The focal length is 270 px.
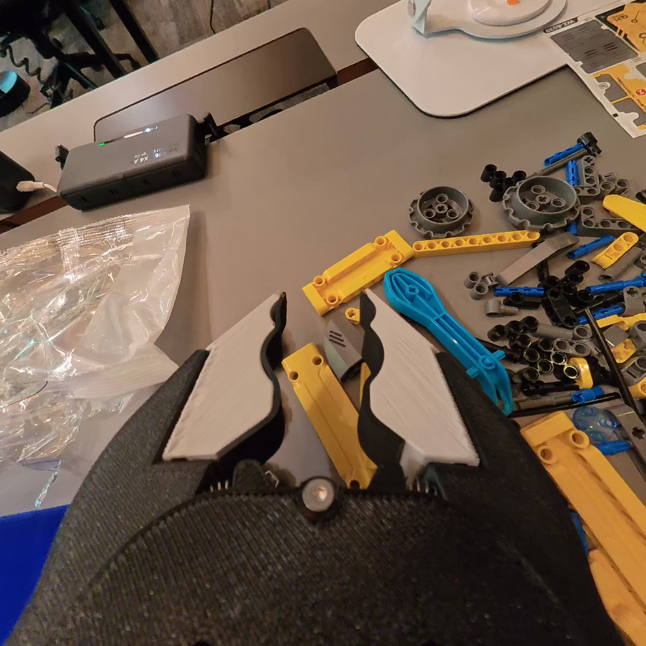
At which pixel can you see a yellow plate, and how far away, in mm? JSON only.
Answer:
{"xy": [356, 271], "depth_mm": 179}

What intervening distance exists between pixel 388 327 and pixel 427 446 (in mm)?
50

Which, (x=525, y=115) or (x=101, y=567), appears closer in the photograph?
(x=101, y=567)

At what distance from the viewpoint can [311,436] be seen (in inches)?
5.99

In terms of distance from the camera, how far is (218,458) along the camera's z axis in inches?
2.44

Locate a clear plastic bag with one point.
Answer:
[80, 300]

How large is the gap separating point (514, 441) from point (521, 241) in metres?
0.141

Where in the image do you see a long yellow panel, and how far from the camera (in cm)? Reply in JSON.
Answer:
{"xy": [328, 416], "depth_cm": 14.6}

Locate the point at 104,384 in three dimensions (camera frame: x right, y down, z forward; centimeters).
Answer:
(-10.3, 2.9, 12.8)

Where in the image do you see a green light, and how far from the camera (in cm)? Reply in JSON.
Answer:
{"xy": [102, 144], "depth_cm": 24.6}

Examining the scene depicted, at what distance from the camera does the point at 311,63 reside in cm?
26.7

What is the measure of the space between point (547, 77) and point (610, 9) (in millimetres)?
81

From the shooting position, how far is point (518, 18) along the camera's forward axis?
0.713 feet

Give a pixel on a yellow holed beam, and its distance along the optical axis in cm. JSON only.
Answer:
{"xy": [475, 241], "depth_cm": 16.8}

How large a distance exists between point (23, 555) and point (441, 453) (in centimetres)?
15.6

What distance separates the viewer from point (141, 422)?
0.069 m

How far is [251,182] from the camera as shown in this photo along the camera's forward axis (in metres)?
0.228

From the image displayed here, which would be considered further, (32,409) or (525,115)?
(525,115)

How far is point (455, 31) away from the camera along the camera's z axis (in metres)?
0.238

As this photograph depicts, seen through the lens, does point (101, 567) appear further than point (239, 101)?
No

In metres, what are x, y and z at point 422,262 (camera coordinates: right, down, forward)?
(0.065, -0.039, 0.176)

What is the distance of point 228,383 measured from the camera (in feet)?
0.266
